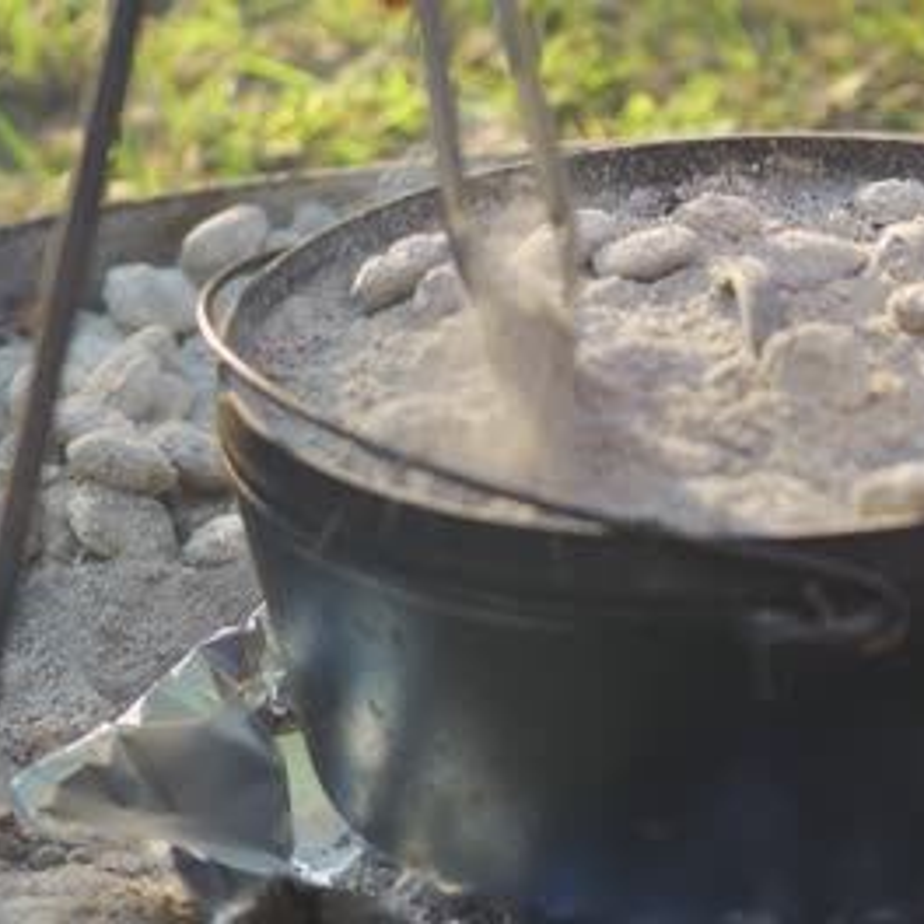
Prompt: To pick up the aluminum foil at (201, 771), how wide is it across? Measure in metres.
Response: 0.100 m

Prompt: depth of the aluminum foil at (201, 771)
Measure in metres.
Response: 1.181 m

